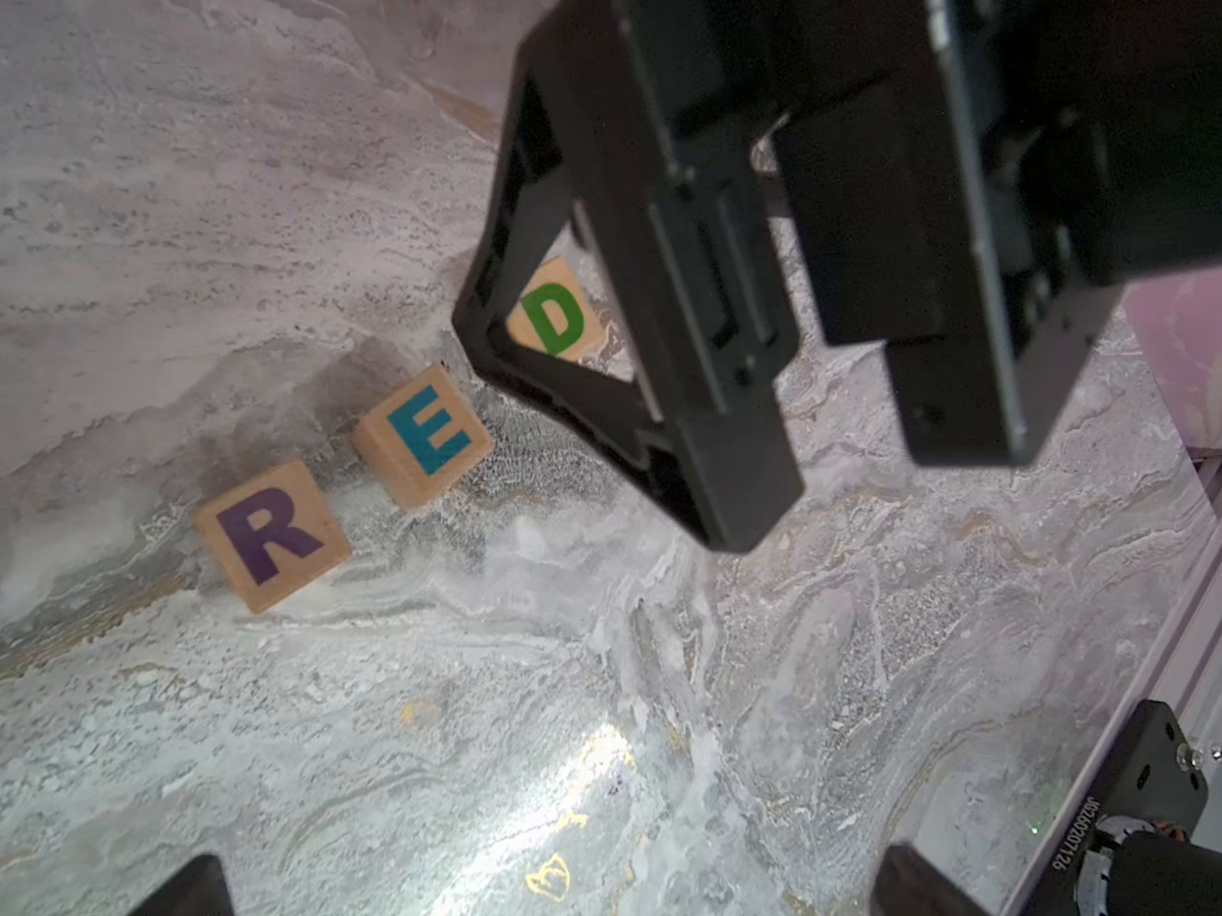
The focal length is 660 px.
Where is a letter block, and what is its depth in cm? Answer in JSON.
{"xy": [266, 525], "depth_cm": 17.1}
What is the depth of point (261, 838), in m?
0.192
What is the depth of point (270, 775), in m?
0.194
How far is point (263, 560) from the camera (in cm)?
17.0
